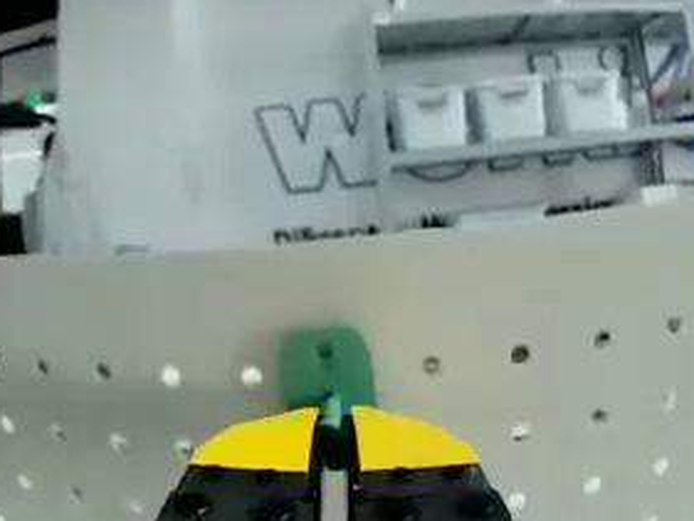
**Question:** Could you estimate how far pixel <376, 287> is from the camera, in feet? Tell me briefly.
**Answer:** Relative to the camera, pixel <376, 287> sits at a depth of 0.5 ft.

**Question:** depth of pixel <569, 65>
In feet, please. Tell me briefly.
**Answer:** The z-distance from the camera to pixel <569, 65> is 8.0 ft.

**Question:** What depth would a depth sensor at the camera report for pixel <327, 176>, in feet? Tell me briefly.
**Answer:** Seen from the camera, pixel <327, 176> lies at a depth of 8.5 ft.

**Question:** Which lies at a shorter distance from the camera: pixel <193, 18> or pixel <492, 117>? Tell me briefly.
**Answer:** Of pixel <193, 18> and pixel <492, 117>, the camera is closer to pixel <492, 117>.

